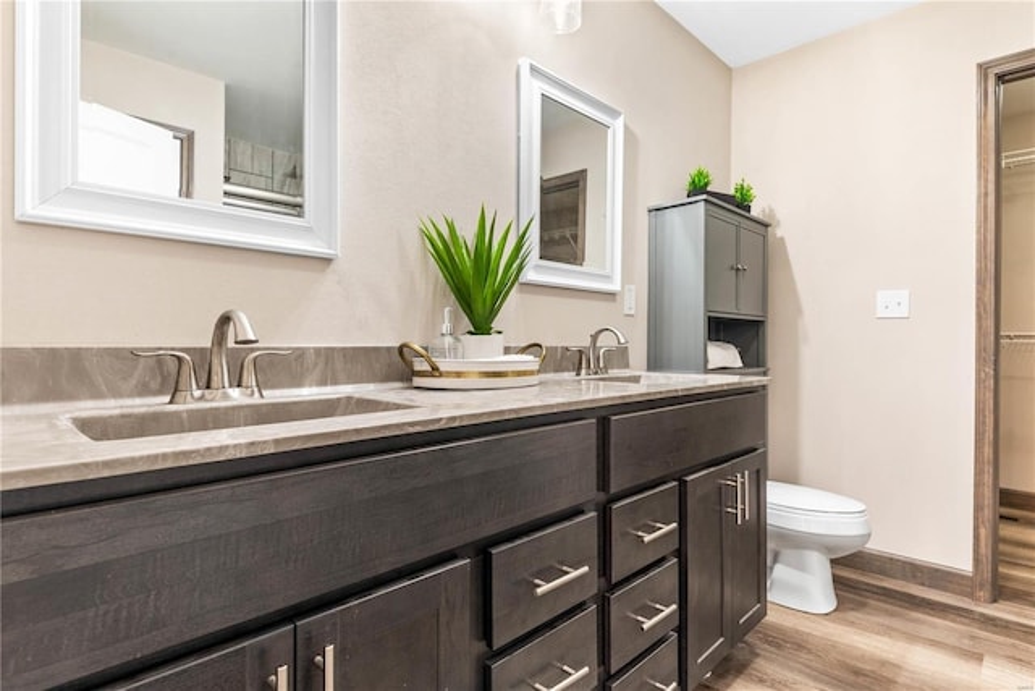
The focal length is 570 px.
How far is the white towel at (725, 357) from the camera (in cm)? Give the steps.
Opposite edges: (706, 357), (741, 358)
True size ≈ 14.6 cm
Size in the image = √((741 − 706)² + (358 − 357)²) = 35 px
Distance from the camera = focal length × true size / size in the image = 570 × 14.6 / 35 = 237.8 cm
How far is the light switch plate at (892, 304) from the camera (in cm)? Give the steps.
Opposite edges: (875, 304), (909, 304)
True size ≈ 14.8 cm
Size in the image = 909 − 875 = 34 px
Distance from the camera = focal length × true size / size in the image = 570 × 14.8 / 34 = 248.1 cm
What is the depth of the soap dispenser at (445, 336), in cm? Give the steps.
Opposite edges: (446, 306), (446, 359)
True size ≈ 13.4 cm
Size in the image = 359 − 306 = 53 px
Distance from the camera = focal length × true size / size in the image = 570 × 13.4 / 53 = 144.1 cm
